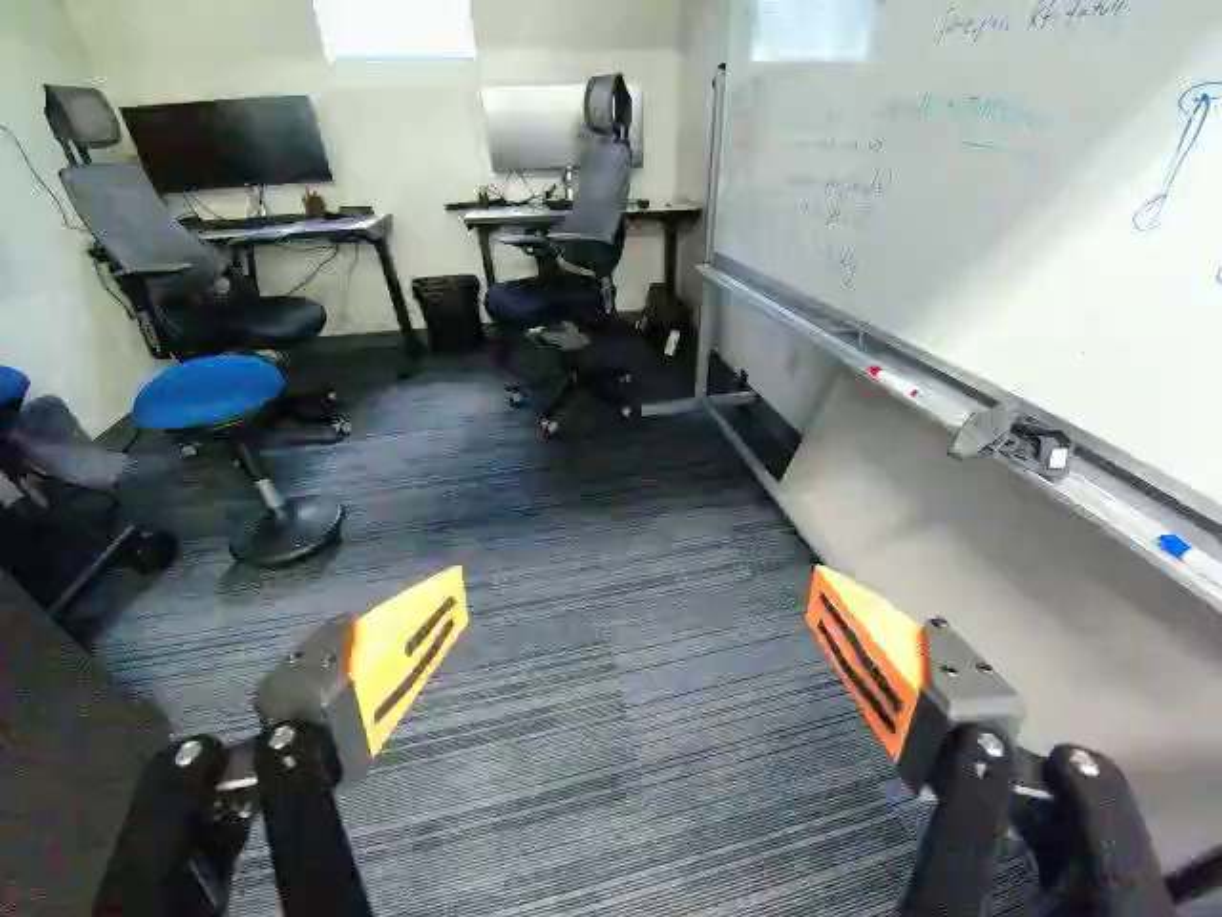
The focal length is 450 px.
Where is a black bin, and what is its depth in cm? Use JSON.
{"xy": [447, 300], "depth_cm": 264.7}
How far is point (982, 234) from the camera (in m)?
0.714
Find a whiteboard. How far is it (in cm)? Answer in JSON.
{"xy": [986, 176], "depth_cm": 69.1}
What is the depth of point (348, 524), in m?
1.538
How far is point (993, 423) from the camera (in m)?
0.665
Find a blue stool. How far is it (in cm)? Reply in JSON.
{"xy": [210, 396], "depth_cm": 110.5}
